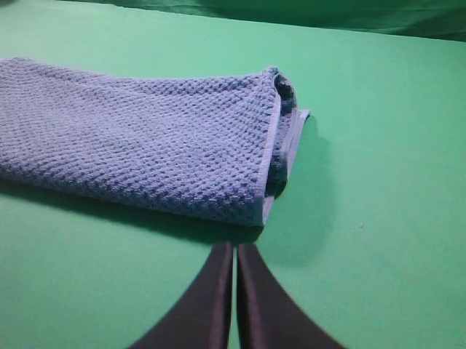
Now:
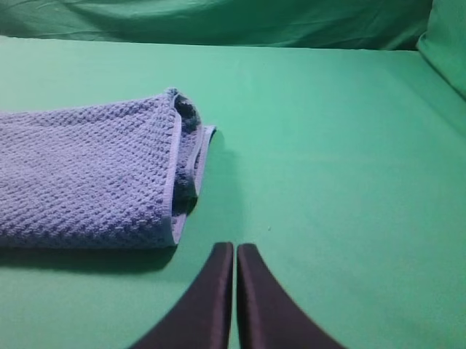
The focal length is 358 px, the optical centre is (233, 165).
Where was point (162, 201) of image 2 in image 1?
[256, 180]
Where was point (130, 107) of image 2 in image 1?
[229, 83]
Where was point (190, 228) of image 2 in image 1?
[277, 212]
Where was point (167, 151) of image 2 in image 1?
[265, 131]
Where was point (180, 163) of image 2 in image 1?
[275, 145]
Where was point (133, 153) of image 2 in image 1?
[229, 129]
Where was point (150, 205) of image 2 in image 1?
[244, 182]
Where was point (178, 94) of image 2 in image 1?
[278, 74]
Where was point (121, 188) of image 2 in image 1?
[216, 162]
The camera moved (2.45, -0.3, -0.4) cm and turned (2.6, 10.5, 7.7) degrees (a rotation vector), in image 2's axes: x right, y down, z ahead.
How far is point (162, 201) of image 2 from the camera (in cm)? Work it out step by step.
Same point in image 1: (256, 180)
Lens distortion: small
Without the rotation = (256, 180) rotated by (-2.6, -10.5, -7.7) degrees = (193, 198)
Parallax in x = 193 - 162 = 31 px
Pixels from centre = 193 - 233 = -40 px
Depth = (focal length · move right - pixels from centre · move ahead) / parallax = (358 · 2.45 - (-40) · (-0.4)) / 31 = (877.1 - 16) / 31 = 861.1 / 31 = 27.8 cm
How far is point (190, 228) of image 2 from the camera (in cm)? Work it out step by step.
Same point in image 1: (277, 212)
Lens distortion: small
Without the rotation = (277, 212) rotated by (-2.6, -10.5, -7.7) degrees = (218, 226)
Parallax in x = 218 - 190 = 28 px
Pixels from centre = 218 - 233 = -15 px
Depth = (focal length · move right - pixels from centre · move ahead) / parallax = (358 · 2.45 - (-15) · (-0.4)) / 28 = (877.1 - 6) / 28 = 871.1 / 28 = 31.1 cm
